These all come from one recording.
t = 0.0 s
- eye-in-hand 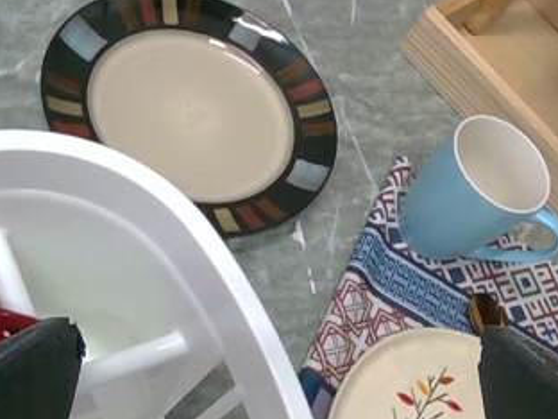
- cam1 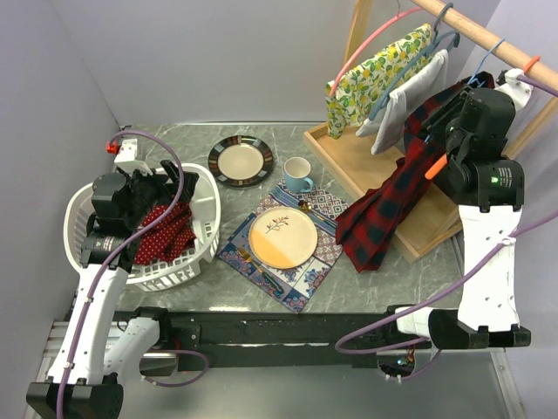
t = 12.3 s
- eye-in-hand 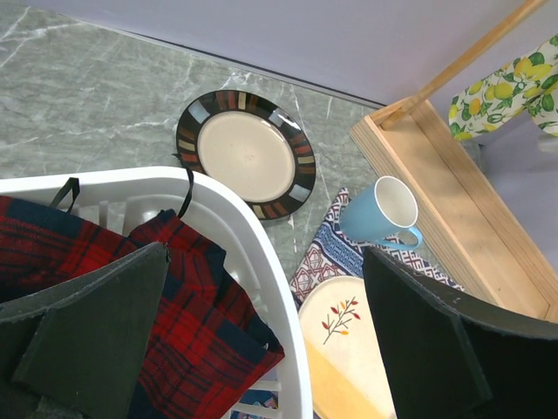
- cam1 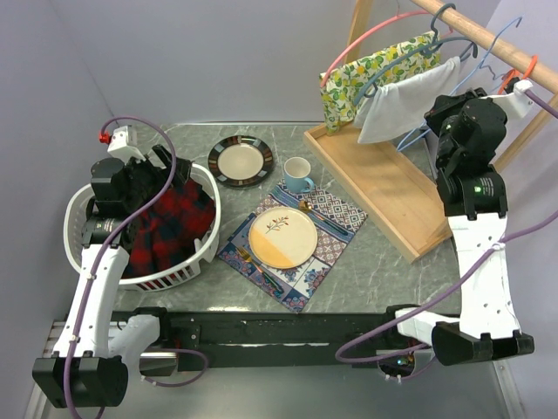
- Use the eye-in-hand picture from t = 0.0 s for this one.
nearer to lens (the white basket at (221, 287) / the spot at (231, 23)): the white basket at (221, 287)
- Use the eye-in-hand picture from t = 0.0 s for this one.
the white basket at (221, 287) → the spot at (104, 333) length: 10.1 centimetres
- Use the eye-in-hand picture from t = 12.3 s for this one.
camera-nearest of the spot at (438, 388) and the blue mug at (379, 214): the spot at (438, 388)
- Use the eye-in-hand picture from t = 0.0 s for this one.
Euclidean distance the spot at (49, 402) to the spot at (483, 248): 46.6 centimetres
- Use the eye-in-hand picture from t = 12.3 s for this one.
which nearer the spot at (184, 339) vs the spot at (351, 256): the spot at (184, 339)
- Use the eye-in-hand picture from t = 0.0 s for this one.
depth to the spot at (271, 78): 58.5 centimetres
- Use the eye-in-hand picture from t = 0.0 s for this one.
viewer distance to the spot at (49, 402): 13.3 centimetres
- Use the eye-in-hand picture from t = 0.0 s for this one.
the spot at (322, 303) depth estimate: 51.2 centimetres
